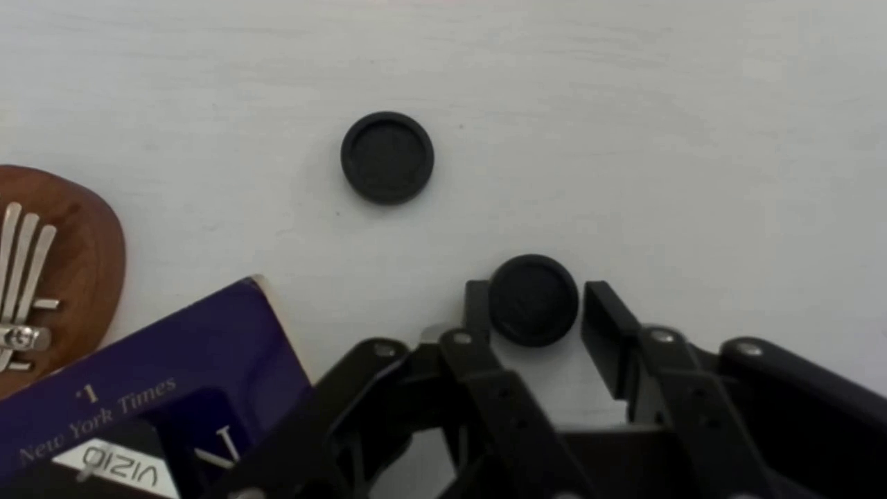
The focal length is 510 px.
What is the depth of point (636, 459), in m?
0.09
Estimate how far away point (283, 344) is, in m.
0.13
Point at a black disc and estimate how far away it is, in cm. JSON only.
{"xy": [533, 301], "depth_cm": 16.7}
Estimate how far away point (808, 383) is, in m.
0.11
